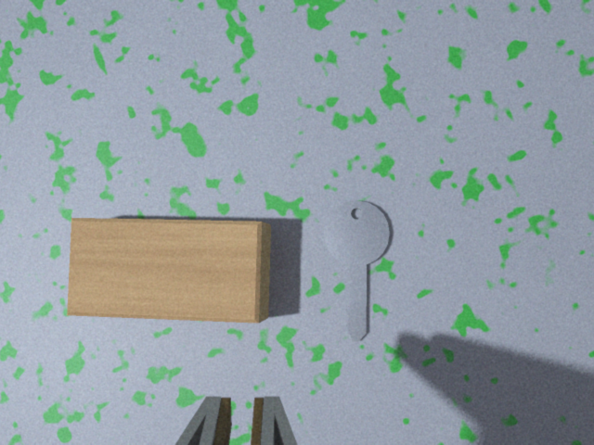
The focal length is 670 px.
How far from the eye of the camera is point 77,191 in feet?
0.822

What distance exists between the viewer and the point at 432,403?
23.2cm

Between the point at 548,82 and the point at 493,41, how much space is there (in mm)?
24

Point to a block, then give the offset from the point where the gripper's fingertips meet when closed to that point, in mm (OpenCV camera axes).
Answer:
(170, 269), offset (-30, -28, 67)

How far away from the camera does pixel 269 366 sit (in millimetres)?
239

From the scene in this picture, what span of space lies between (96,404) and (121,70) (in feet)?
0.412

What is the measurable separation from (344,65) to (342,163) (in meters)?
0.036

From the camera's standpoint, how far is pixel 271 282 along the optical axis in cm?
24.0

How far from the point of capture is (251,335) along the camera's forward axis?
24.0cm

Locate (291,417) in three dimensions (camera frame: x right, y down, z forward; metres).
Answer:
(-0.002, 0.069, 0.237)

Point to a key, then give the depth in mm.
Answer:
(356,253), 235 mm

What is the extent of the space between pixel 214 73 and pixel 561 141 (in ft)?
0.414

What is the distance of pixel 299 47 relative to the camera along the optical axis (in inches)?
9.63

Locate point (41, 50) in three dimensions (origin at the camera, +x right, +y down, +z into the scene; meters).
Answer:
(-0.099, -0.067, 0.256)

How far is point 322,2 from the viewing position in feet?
0.802

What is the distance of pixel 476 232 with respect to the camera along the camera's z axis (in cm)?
23.4
